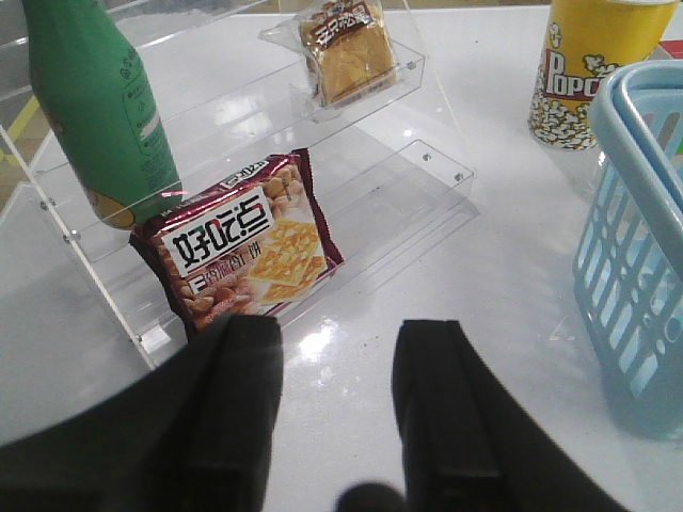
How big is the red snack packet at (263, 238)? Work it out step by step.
Actual size ≈ 13.7 cm
Edge pixels: (164, 288), (320, 210)
Apparent size = √((320 − 164)² + (288 − 210)²) = 174 px
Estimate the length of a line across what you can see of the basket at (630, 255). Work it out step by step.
Actual size ≈ 24.1 cm
Edge pixels: (628, 66), (628, 411)
Apparent size = 411 − 66 = 345 px
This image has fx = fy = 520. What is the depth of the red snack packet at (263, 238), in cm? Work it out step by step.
Distance = focal length × actual size ÷ apparent size = 520 × 13.7 ÷ 174 = 40.9 cm
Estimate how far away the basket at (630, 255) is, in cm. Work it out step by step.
Distance = focal length × actual size ÷ apparent size = 520 × 24.1 ÷ 345 = 36.3 cm
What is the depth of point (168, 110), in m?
0.679
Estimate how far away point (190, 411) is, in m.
0.081
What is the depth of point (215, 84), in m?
0.720
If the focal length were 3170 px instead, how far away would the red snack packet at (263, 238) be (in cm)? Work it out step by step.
Distance = focal length × actual size ÷ apparent size = 3170 × 13.7 ÷ 174 = 249.6 cm
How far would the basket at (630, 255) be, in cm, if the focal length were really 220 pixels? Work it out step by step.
Distance = focal length × actual size ÷ apparent size = 220 × 24.1 ÷ 345 = 15.4 cm
